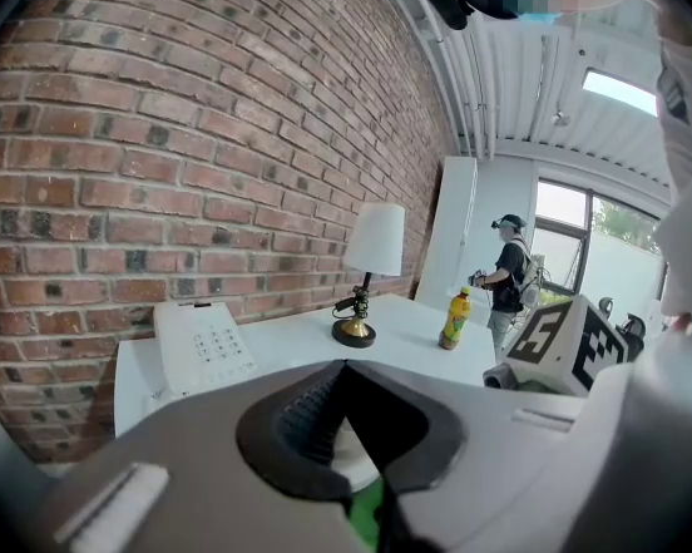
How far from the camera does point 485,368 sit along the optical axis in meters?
0.474

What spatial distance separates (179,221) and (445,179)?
5.816 feet

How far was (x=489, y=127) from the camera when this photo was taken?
1.415 meters

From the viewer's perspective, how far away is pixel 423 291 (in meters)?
1.588

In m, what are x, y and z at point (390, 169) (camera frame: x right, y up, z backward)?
(0.221, 0.527, -0.846)

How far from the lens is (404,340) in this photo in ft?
1.920

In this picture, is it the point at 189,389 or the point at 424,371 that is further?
the point at 424,371

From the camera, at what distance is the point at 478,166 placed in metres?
2.223

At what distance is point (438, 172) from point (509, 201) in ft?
5.164

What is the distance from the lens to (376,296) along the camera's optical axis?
1108mm

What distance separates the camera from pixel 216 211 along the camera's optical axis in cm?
34.6

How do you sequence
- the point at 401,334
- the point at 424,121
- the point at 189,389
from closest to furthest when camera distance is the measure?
the point at 189,389 < the point at 401,334 < the point at 424,121

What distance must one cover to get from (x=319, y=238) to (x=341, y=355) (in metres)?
0.370

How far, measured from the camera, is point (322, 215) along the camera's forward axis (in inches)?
23.50

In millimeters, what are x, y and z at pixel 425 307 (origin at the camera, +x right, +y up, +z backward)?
(452, -181, -1027)

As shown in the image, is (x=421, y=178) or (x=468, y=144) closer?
(x=421, y=178)

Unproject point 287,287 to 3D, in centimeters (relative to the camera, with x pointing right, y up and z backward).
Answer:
(-17.9, -3.5, -56.8)

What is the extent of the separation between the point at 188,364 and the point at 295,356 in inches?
8.71

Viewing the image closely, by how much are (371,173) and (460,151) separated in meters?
2.697

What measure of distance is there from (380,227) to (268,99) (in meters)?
0.421

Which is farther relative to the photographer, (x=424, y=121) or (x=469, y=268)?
(x=469, y=268)

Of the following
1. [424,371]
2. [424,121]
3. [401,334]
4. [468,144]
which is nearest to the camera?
[424,371]

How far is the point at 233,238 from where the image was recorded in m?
0.396
